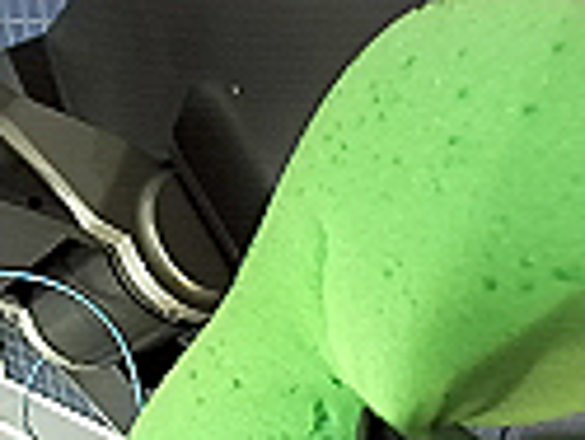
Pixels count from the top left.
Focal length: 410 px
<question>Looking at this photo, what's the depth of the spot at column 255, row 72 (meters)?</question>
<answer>I'd estimate 0.30 meters.</answer>
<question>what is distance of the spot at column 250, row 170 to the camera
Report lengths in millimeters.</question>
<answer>314 millimeters or so.</answer>
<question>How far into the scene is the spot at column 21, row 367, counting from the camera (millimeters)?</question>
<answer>I'd say 1151 millimeters.</answer>
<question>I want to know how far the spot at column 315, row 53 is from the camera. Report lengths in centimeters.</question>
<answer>Looks like 27 centimeters.</answer>
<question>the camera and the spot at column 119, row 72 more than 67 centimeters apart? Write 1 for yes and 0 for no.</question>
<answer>0</answer>
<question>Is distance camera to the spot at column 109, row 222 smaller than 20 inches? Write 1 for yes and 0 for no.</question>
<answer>1</answer>
